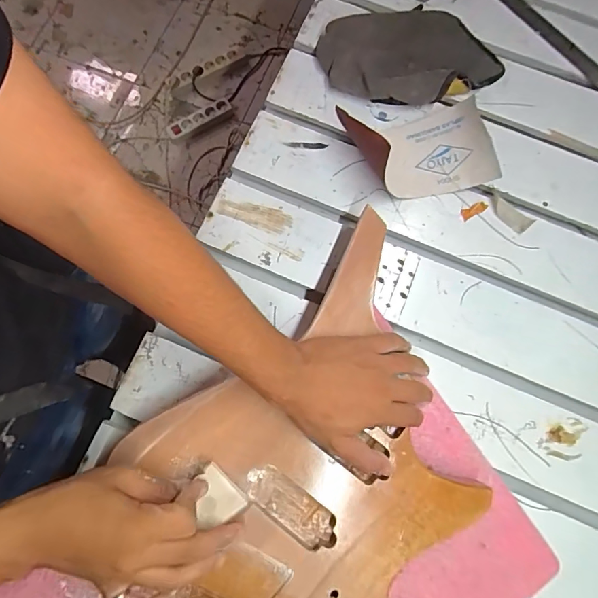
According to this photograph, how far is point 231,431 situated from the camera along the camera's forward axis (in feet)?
1.389

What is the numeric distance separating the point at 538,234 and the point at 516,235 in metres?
0.027

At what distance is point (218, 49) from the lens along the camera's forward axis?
142.9 centimetres

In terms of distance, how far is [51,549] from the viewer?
0.330 m

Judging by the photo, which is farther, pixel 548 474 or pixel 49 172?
pixel 548 474

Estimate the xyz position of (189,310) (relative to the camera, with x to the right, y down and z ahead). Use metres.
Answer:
(-0.078, 0.008, 0.307)

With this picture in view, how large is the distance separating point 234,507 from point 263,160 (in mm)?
383

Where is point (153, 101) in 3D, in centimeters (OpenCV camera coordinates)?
(-49.0, -66.8, 140.6)

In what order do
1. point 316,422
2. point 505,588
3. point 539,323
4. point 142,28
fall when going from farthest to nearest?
point 142,28
point 539,323
point 505,588
point 316,422

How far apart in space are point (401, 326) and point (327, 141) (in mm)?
249

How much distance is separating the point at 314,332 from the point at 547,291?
0.290 meters

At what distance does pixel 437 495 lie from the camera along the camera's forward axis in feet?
1.369

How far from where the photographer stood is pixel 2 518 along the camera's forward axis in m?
0.321

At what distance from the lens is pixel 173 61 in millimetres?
1438

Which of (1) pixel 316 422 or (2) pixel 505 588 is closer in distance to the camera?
(1) pixel 316 422

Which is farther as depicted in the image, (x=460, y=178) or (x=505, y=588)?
(x=460, y=178)

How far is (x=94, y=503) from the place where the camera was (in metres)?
0.340

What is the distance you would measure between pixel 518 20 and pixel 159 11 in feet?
4.530

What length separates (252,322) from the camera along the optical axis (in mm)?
353

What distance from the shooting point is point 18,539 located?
32.2cm

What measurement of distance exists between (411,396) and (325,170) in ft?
0.936

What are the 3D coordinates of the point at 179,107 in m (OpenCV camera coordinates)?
(-0.402, -0.647, 1.405)

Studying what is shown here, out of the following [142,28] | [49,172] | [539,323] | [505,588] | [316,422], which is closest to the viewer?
[49,172]
